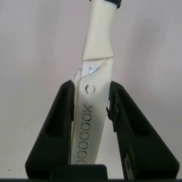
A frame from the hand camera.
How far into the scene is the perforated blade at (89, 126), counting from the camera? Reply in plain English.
The perforated blade at (89, 126) sits 11.9cm from the camera.
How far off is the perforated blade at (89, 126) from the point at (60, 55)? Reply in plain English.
Taking depth into account, the point at (60, 55) and the perforated blade at (89, 126) are 15.3cm apart.
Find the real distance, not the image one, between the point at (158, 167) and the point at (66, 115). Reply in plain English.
The actual distance between the point at (158, 167) and the point at (66, 115) is close to 4.8cm.
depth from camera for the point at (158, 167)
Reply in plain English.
In camera coordinates, the point at (158, 167) has a depth of 6.5cm.
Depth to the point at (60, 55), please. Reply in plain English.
The distance between the lens and the point at (60, 55) is 24.3cm.
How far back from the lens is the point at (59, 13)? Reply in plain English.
Relative to the camera, the point at (59, 13) sits at a depth of 26.0cm.
